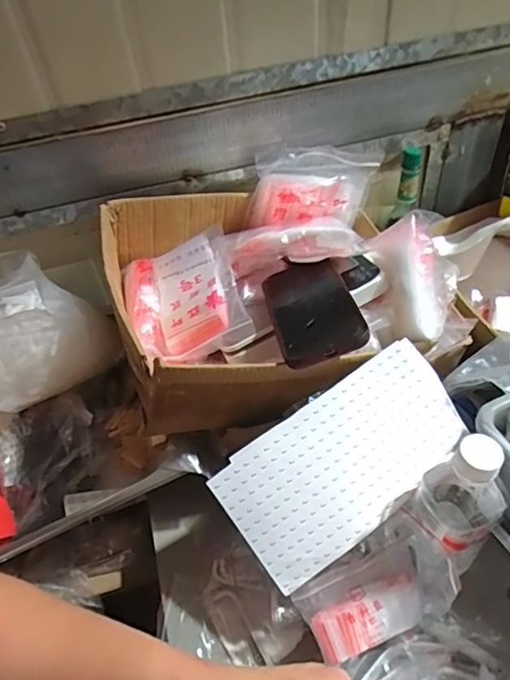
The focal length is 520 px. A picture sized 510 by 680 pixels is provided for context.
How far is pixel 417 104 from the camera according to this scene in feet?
2.12

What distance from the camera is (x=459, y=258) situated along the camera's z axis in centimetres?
66.8

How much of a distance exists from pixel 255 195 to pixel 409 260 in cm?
20.8

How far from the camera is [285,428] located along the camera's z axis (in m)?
0.50

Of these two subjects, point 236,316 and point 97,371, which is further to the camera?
point 97,371

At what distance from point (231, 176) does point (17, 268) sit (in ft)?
0.92

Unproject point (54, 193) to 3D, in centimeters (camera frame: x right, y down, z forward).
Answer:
(-23.5, -17.1, 60.9)

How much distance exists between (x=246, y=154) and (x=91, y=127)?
0.18 meters

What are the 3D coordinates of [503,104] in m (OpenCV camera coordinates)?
(0.320, -0.304, 0.673)

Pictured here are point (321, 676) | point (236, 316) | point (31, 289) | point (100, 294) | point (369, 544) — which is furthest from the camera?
point (100, 294)

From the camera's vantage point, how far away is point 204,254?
605 mm

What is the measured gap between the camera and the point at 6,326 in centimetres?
51.3

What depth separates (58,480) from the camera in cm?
58.5

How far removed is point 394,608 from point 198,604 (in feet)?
0.66

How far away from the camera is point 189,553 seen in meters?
0.59

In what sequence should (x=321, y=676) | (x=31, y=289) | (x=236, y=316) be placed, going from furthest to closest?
(x=31, y=289), (x=236, y=316), (x=321, y=676)

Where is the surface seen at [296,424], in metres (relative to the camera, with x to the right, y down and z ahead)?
(0.040, 0.081, 0.499)

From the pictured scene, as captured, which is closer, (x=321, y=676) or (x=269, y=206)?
(x=321, y=676)

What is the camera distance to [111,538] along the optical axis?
650 mm

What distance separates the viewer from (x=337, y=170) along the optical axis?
0.62 meters

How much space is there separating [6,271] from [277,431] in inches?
12.61

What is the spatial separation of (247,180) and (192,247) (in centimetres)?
12.4

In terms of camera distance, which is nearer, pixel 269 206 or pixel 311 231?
pixel 311 231
